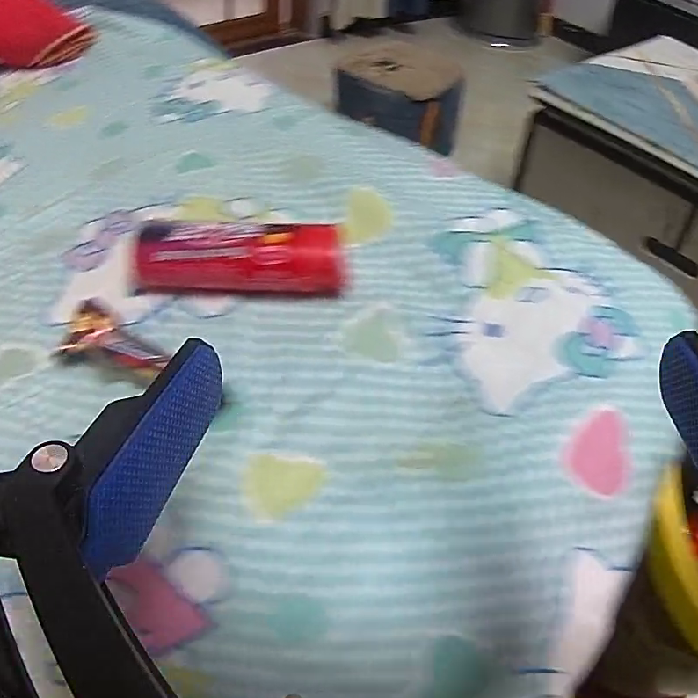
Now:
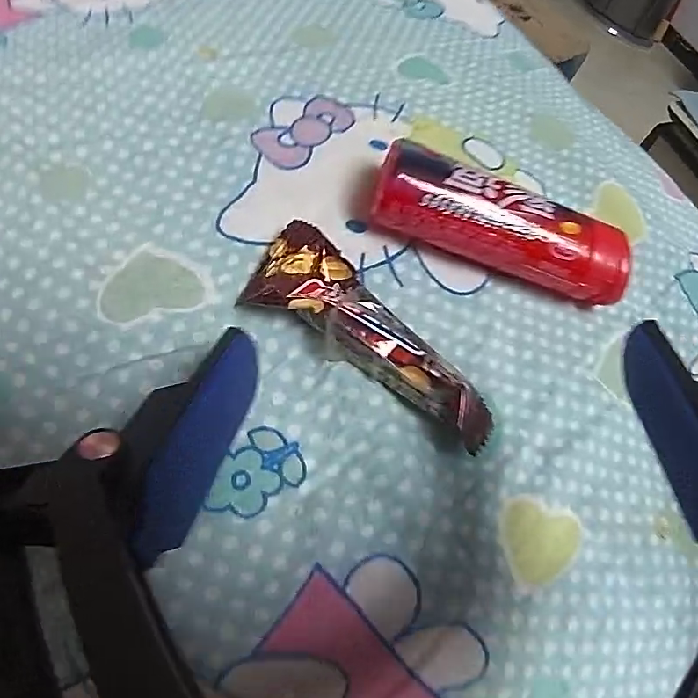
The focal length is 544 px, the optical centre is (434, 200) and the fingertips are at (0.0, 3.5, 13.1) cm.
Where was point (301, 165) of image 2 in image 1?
[99, 264]
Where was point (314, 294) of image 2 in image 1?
[90, 341]
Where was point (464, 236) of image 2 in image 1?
[201, 273]
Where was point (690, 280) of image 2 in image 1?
[453, 242]
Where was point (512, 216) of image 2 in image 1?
[229, 246]
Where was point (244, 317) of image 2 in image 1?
[63, 369]
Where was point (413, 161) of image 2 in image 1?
[150, 233]
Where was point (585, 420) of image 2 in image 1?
[328, 384]
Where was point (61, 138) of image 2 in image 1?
out of view
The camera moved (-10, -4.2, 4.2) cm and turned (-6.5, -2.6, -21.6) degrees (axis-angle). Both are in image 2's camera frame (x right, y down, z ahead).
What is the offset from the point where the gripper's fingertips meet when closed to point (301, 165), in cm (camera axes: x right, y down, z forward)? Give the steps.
Match in image 1: (99, 264)
Lens distortion: too large to triangulate
Depth ≈ 18.8 cm
Right of the camera = (x − centre x) × depth ÷ focal length = (301 − 434) × 18.8 ÷ 544 = -4.6 cm
Down from the camera = (y − centre y) × depth ÷ focal length = (165 − 200) × 18.8 ÷ 544 = -1.2 cm
Offset = (right, down, depth) − fingertips = (-4.6, -1.2, 18.8) − (0.0, 3.5, 13.1) = (-4.6, -4.7, 5.7) cm
Would closing now pinch that exact spot? no
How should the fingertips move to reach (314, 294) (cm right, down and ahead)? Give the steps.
Match in image 1: (90, 341)
Lens distortion: too large to triangulate
Depth ≈ 14.1 cm
Right of the camera = (x − centre x) × depth ÷ focal length = (314 − 434) × 14.1 ÷ 544 = -3.1 cm
Down from the camera = (y − centre y) × depth ÷ focal length = (294 − 200) × 14.1 ÷ 544 = 2.4 cm
Offset = (right, down, depth) − fingertips = (-3.1, 2.4, 14.1) − (0.0, 3.5, 13.1) = (-3.1, -1.1, 1.0) cm
Would closing now pinch that exact spot? maybe
